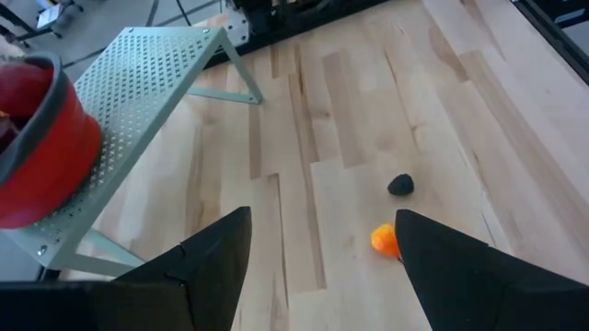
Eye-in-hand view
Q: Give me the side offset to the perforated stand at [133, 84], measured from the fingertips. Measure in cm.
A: 21.9 cm left
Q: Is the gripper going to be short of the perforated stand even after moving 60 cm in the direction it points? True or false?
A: false
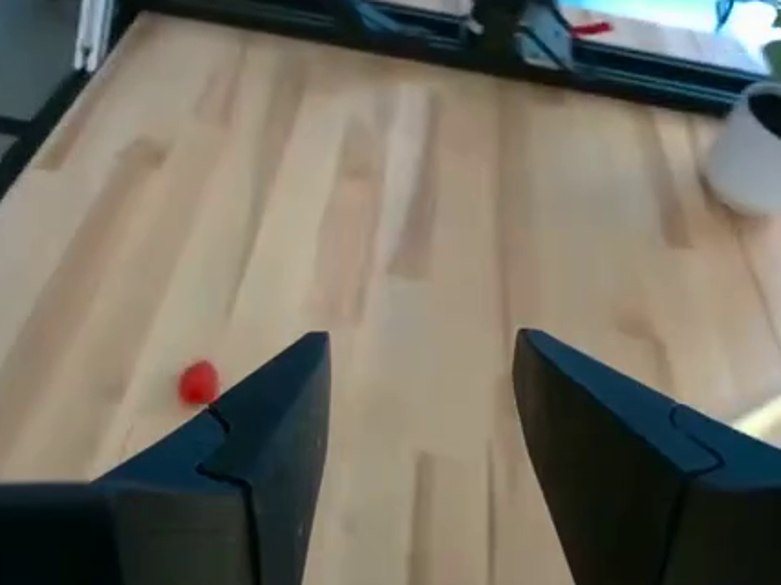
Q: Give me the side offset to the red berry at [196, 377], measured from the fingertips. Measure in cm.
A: 12.0 cm left
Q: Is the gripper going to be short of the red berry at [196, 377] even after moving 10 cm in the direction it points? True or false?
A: true
